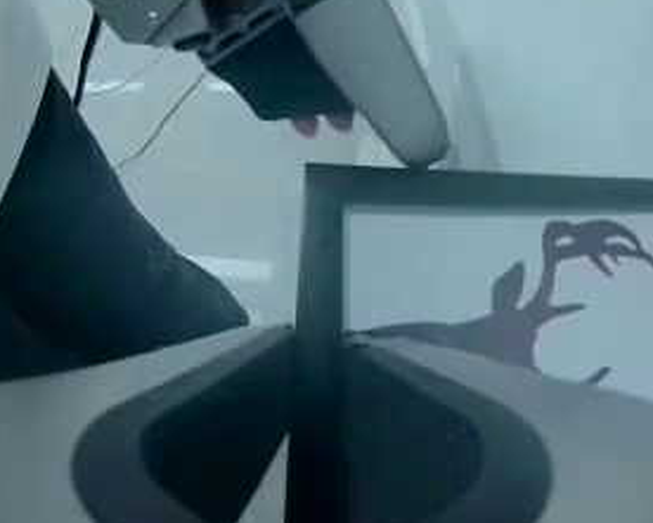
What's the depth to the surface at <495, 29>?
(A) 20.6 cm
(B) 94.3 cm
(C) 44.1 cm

(A) 20.6 cm

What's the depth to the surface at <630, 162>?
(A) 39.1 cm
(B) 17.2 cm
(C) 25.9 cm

(B) 17.2 cm

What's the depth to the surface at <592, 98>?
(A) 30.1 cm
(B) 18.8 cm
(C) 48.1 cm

(B) 18.8 cm

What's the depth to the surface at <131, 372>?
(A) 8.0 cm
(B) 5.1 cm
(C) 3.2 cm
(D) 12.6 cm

(A) 8.0 cm

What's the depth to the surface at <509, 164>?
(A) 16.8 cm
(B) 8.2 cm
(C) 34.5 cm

(A) 16.8 cm

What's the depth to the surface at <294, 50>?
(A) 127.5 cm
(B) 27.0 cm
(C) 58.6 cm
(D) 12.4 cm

(D) 12.4 cm

